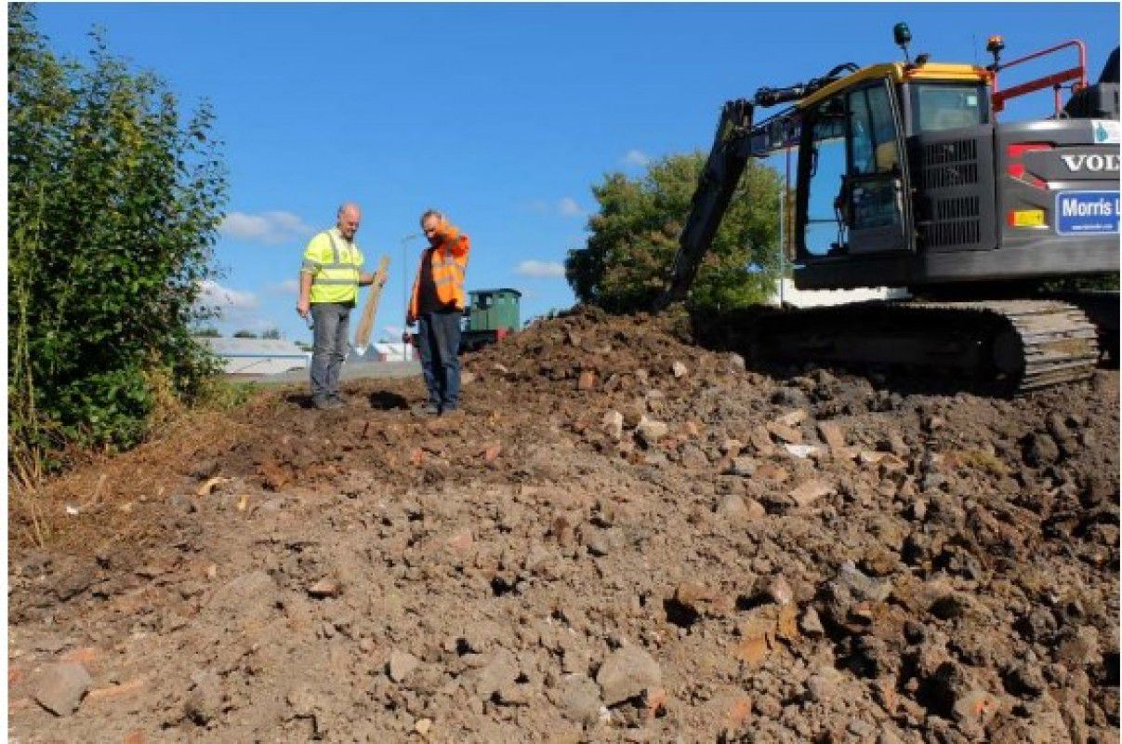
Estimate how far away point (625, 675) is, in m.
3.992
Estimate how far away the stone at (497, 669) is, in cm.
396.5
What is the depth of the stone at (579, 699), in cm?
392.0
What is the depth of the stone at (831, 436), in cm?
693.4
